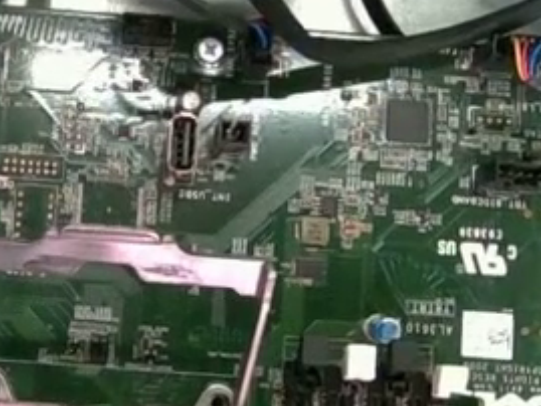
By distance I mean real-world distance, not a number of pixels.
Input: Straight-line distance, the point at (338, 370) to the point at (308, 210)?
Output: 1.6 in
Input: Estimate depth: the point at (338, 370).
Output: 7.4 in
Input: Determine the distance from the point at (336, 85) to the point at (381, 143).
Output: 0.7 in
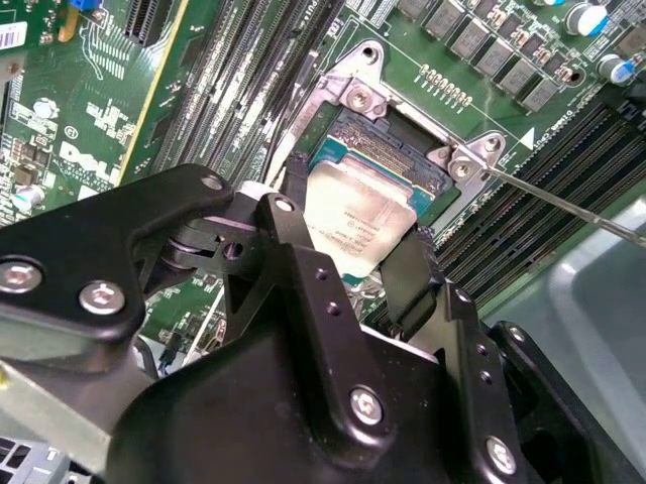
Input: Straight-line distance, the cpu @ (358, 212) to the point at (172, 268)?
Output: 2.8 in
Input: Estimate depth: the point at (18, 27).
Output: 4.3 in
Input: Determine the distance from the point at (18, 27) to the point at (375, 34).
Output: 4.1 in
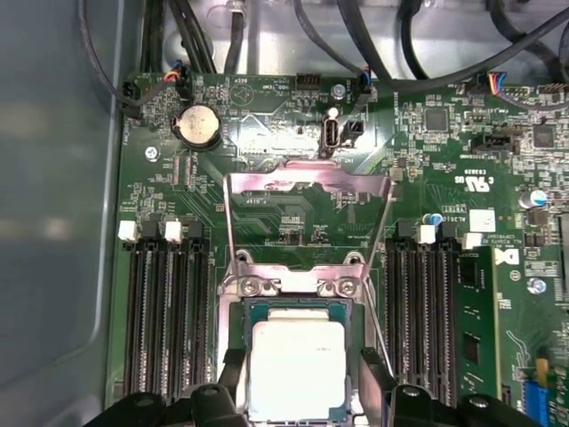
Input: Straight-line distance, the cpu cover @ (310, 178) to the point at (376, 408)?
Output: 3.1 in
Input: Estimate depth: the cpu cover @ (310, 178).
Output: 4.9 in
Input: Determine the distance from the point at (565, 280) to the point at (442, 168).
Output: 3.3 in
